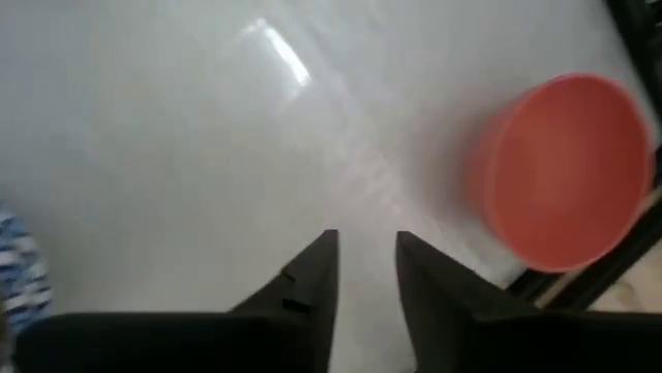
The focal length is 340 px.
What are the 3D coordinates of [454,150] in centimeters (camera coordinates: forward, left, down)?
(32.6, -11.7, -3.6)

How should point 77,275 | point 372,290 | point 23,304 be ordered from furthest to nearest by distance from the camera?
point 372,290
point 77,275
point 23,304

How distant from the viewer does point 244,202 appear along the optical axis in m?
0.288

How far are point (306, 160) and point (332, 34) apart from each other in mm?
110

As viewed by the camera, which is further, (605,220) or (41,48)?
(605,220)

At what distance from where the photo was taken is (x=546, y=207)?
312 mm

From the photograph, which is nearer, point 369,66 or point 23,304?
point 23,304

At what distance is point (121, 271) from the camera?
0.272 metres

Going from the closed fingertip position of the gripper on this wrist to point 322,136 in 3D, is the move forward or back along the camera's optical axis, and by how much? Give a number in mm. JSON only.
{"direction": "forward", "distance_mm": 187}

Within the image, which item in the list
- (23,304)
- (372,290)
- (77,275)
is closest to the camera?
(23,304)

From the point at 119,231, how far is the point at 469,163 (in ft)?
1.006

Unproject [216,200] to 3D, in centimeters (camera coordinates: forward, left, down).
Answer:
(28.2, 10.0, 1.1)

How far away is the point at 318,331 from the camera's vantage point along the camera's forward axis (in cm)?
6.4

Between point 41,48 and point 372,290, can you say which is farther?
point 372,290

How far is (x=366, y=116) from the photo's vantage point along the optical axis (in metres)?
0.303

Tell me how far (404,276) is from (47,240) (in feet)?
0.959

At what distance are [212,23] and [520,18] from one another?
288 mm

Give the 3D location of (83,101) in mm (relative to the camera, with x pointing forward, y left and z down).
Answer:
(250, 190, -66)

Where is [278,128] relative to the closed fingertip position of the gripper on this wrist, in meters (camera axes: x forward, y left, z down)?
(0.177, 0.058, -0.069)

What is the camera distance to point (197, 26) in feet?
0.858

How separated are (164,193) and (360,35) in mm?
213

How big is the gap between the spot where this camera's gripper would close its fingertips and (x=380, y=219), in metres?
0.212

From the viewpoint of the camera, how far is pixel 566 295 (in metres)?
0.365

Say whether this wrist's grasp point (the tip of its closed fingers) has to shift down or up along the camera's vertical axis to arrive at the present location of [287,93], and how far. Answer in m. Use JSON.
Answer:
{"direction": "up", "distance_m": 0.099}

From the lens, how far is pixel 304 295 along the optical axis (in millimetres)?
63

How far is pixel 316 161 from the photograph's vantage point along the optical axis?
298mm

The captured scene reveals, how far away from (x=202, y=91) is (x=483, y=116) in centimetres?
26.1
